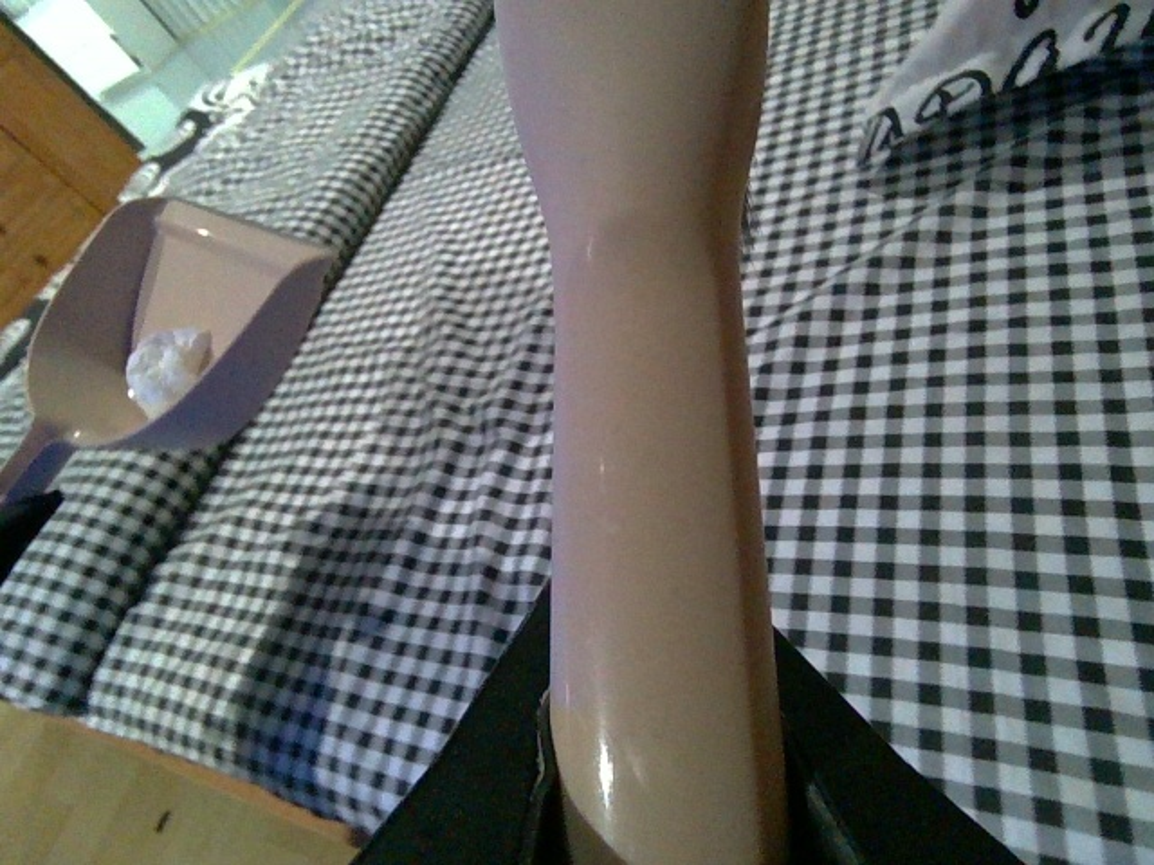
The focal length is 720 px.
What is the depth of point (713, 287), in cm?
8.3
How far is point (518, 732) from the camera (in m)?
0.068
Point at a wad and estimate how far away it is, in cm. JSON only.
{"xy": [168, 366], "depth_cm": 45.6}
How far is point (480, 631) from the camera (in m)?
0.473
